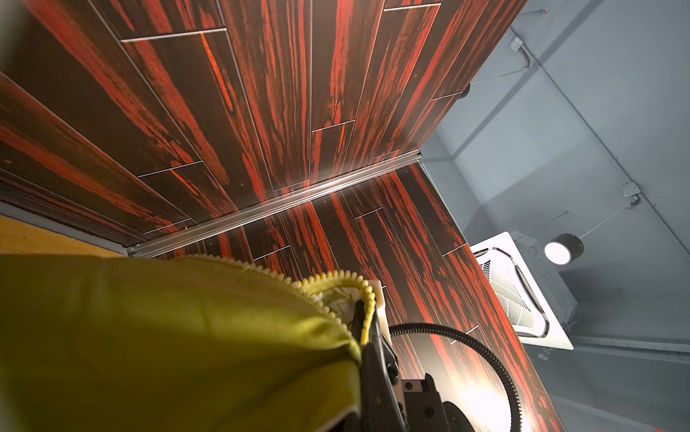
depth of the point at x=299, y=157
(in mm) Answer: About 614 millimeters
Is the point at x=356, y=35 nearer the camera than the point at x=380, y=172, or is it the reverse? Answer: The point at x=356, y=35
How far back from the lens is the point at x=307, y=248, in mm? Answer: About 757 millimeters
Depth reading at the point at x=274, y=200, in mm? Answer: About 757 millimeters
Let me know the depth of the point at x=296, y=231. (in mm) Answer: About 768 millimeters
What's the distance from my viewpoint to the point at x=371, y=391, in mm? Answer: About 71 millimeters
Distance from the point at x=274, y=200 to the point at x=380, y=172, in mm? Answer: About 380 millimeters
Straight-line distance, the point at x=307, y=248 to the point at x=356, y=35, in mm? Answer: About 539 millimeters
